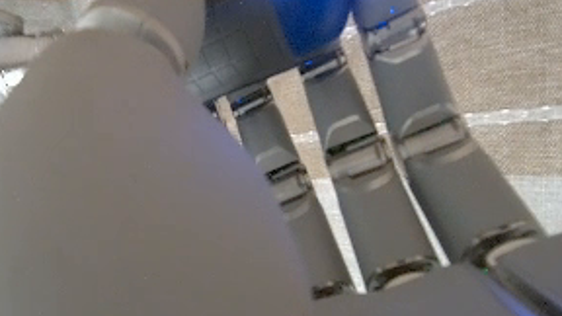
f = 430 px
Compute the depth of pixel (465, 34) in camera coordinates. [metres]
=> 0.46 metres
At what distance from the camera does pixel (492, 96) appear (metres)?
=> 0.46 metres
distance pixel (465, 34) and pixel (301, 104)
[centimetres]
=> 19 centimetres
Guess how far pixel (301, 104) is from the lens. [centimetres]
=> 57 centimetres
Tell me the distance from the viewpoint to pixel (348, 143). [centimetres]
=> 12 centimetres
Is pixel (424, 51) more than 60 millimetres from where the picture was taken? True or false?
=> true
